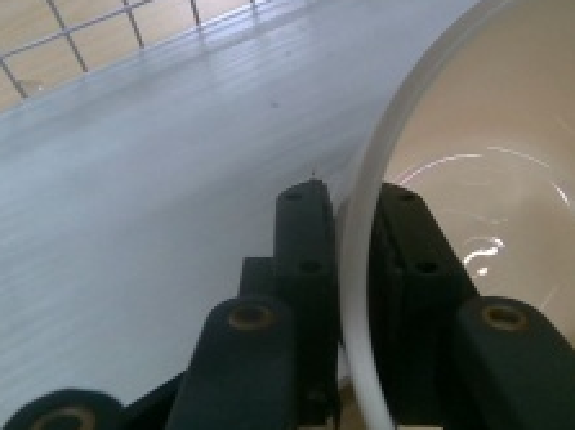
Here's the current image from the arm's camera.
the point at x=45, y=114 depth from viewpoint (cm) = 21
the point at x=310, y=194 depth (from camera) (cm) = 10
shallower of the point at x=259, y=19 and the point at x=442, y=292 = point at x=442, y=292
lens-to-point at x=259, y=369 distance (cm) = 6
